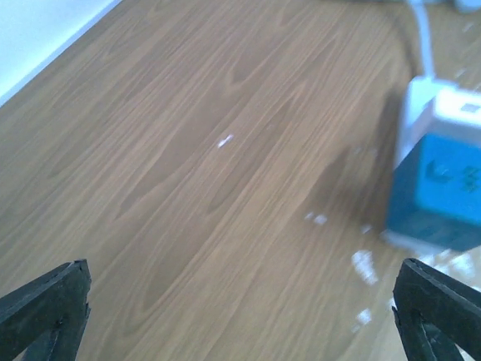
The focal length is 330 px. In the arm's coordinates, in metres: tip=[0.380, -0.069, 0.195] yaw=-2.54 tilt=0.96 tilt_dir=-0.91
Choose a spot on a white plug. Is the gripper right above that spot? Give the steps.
White plug: pixel (438, 112)
Going straight down, the gripper lands at: (261, 321)
Offset right in the picture ~ 0.144 m
Offset up in the picture ~ 0.138 m
Picture right, in the arm's axes = (cos(yaw), sin(yaw)) = (cos(-2.54), sin(-2.54)) = (-0.824, -0.566)
Picture up, in the arm's axes = (-sin(yaw), cos(yaw)) = (0.566, -0.824)
Move = offset right * picture right + offset up * picture up = 0.144 * (-0.824, -0.566) + 0.138 * (0.566, -0.824) = (-0.041, -0.195) m
Target = tip + move = (0.380, -0.069) + (-0.041, -0.195) = (0.339, -0.264) m
Distance to move = sqrt((-0.041)**2 + (-0.195)**2) = 0.199 m
Lined up (within 0.02 m)? 0.199 >= 0.02, so no
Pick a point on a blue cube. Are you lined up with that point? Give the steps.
Blue cube: pixel (451, 190)
Going straight down, the gripper lands at: (261, 321)
Offset right in the picture ~ 0.129 m
Offset up in the picture ~ 0.069 m
Picture right, in the arm's axes = (cos(yaw), sin(yaw)) = (cos(-2.54), sin(-2.54)) = (-0.824, -0.566)
Picture up, in the arm's axes = (-sin(yaw), cos(yaw)) = (0.566, -0.824)
Move = offset right * picture right + offset up * picture up = 0.129 * (-0.824, -0.566) + 0.069 * (0.566, -0.824) = (-0.067, -0.130) m
Target = tip + move = (0.380, -0.069) + (-0.067, -0.130) = (0.313, -0.199) m
Distance to move = sqrt((-0.067)**2 + (-0.130)**2) = 0.146 m
Lined up (within 0.02 m)? 0.146 >= 0.02, so no
